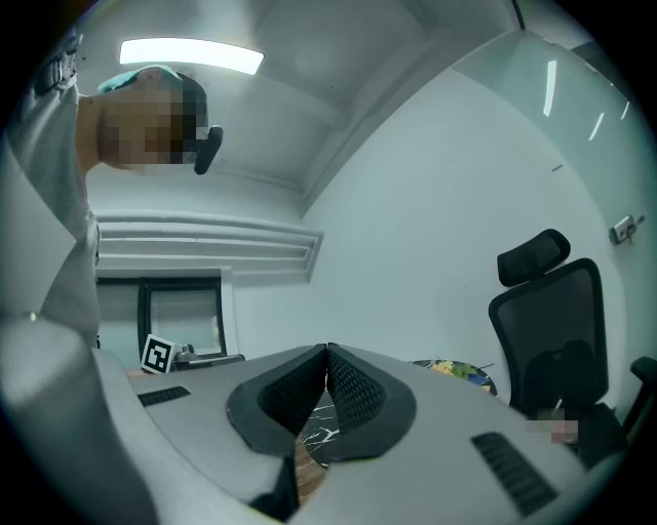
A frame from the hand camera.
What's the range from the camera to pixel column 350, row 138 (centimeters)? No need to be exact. 161 cm.
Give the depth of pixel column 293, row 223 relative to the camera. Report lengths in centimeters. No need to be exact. 206 cm.
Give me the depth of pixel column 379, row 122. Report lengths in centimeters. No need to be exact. 128 cm.
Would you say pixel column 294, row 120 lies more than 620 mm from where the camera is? Yep.
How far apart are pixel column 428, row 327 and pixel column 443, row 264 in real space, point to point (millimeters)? 403 mm.
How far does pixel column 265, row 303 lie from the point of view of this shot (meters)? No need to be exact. 1.55 m.
